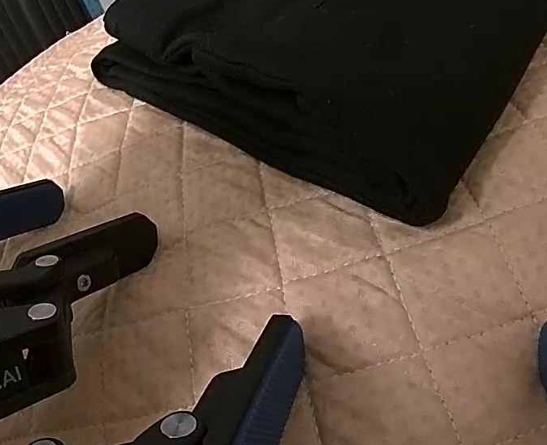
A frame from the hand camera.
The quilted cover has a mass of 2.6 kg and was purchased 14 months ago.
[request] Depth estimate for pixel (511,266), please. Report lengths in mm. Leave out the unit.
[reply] 106
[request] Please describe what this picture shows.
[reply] The picture shows a folded black garment lying on a beige quilted surface, with black and dark blue gripper fingers visible at the edges.
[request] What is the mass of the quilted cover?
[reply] 2.6 kg
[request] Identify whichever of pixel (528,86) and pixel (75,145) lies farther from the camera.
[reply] pixel (75,145)
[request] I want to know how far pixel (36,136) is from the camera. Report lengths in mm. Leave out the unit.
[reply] 238
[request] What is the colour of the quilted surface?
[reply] The quilted surface is beige.
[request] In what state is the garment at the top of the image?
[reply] The garment is folded.
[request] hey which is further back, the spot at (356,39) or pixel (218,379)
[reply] spot at (356,39)
